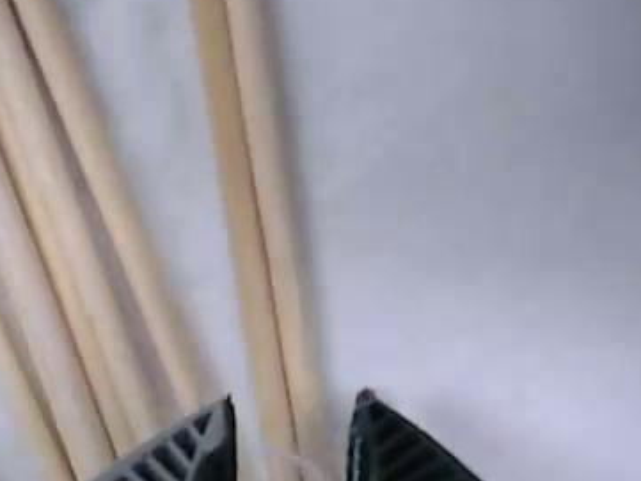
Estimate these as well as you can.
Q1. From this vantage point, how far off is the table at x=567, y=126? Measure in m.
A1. Around 0.136 m.

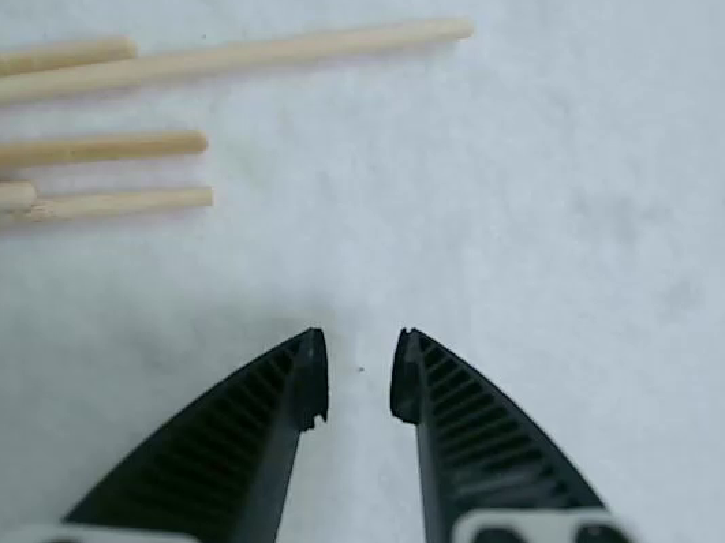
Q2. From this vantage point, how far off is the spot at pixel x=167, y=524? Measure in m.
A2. Around 0.079 m.

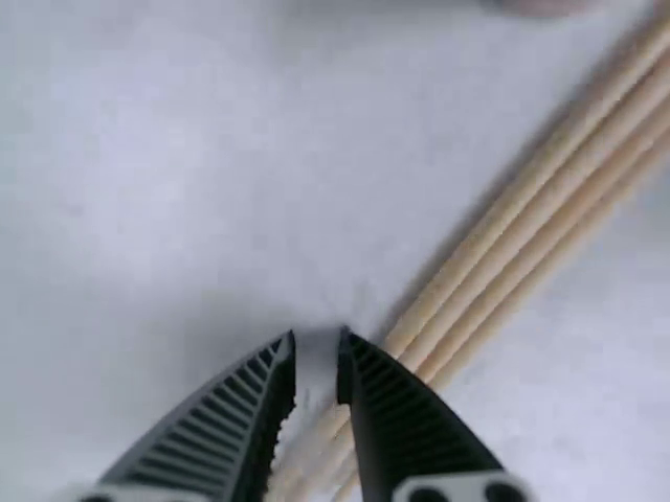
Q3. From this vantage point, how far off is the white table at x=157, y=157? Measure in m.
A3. Around 0.098 m.

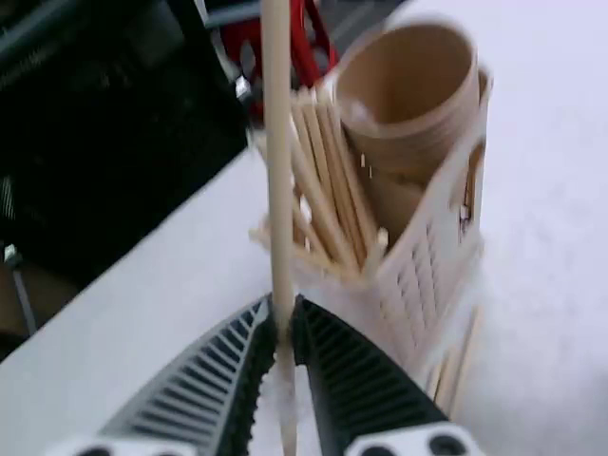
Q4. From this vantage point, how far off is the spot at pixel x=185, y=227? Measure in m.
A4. Around 0.447 m.

